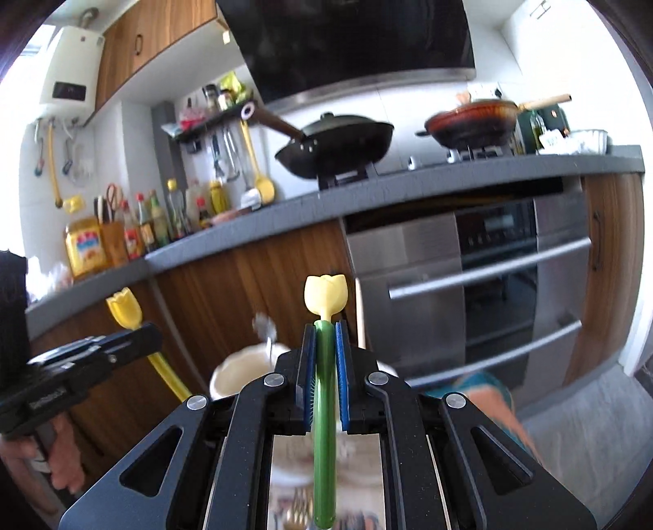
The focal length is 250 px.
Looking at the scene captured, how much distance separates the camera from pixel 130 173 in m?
0.74

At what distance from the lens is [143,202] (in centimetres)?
69.1

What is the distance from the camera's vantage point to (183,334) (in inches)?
21.85

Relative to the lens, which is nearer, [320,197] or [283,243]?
[320,197]

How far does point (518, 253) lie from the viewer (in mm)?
394

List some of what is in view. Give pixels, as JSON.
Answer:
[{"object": "green-handled tulip-topped utensil", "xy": [324, 407]}]

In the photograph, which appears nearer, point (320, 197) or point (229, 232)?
point (320, 197)

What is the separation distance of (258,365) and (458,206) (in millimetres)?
417

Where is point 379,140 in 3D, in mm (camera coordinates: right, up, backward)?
(141, 345, -597)

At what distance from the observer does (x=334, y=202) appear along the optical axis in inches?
15.37

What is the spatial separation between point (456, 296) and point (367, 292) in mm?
176

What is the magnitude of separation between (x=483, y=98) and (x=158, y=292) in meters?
1.36

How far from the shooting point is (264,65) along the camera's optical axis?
0.68 metres

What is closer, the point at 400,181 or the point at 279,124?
the point at 400,181

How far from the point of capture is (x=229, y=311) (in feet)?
1.67

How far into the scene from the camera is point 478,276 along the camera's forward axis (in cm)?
37.6

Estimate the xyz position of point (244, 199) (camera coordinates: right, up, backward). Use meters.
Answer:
(-0.337, 0.285, -0.969)

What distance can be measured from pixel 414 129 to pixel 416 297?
74.2cm
